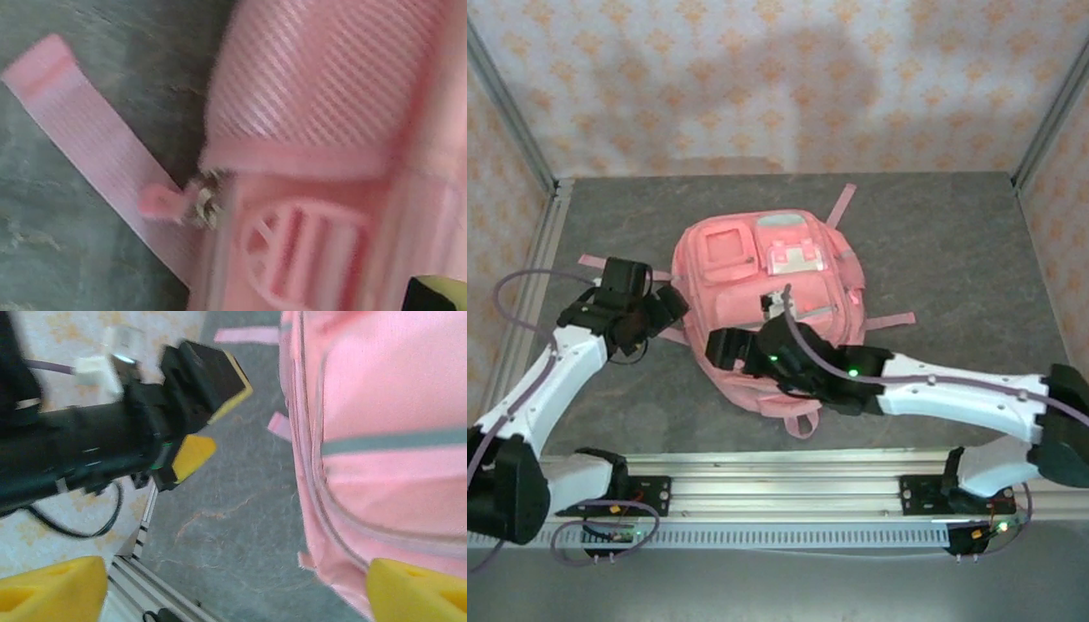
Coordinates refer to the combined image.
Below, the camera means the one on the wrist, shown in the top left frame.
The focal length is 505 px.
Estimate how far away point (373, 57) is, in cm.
14.9
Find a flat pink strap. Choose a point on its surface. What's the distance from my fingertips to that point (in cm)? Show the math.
Where the fingertips would meet: at (172, 303), depth ~ 9.4 cm
Flat pink strap: at (84, 130), depth ~ 19.6 cm
Ahead = object depth - fingertip depth = 19.6 - 9.4 = 10.2 cm
Right of the fingertips ~ -3.3 cm
Down from the fingertips ~ -3.0 cm
Distance = sqrt(ahead**2 + right**2 + down**2) = sqrt(10.2**2 + (-3.3)**2 + (-3.0)**2) = 11.1 cm
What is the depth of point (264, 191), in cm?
15.5
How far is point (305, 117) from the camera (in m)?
0.15
